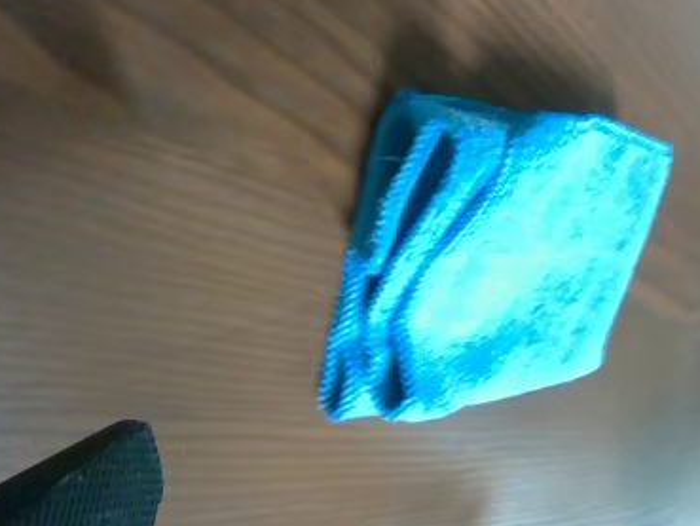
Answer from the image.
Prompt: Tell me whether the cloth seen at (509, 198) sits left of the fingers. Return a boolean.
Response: False

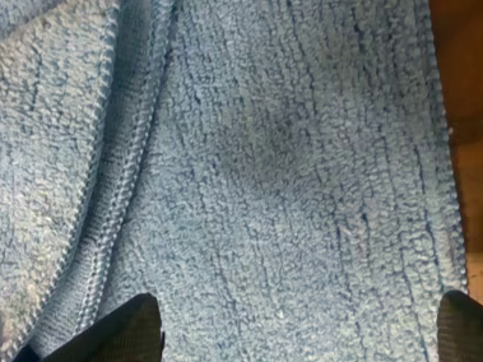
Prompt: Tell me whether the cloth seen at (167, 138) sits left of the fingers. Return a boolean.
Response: True

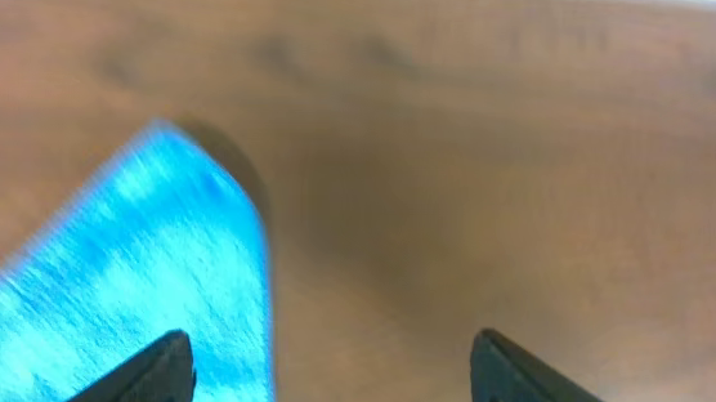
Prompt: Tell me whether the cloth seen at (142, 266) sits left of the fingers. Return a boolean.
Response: True

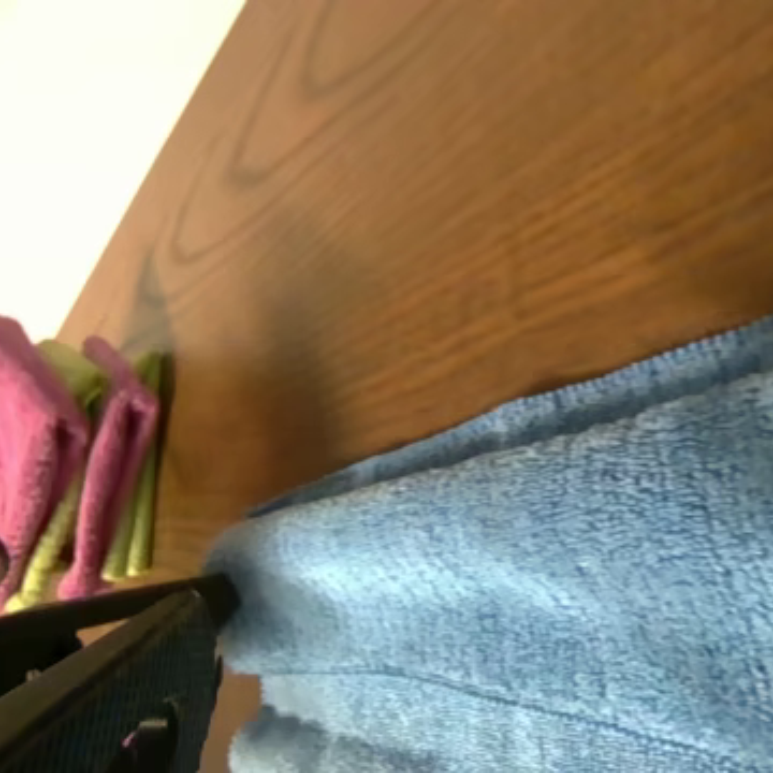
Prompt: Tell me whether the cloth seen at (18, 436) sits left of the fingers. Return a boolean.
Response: True

